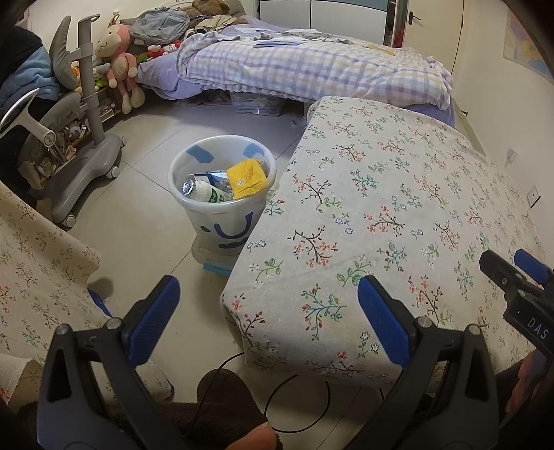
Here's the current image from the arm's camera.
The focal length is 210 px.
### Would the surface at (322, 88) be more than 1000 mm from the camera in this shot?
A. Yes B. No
B.

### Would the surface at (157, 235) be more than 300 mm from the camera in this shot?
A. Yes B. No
A.

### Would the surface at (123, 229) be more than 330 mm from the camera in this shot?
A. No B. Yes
B.

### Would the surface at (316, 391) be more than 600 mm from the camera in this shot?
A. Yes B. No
B.

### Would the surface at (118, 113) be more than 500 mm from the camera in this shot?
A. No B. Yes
B.

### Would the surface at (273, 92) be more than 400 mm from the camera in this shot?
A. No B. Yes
B.

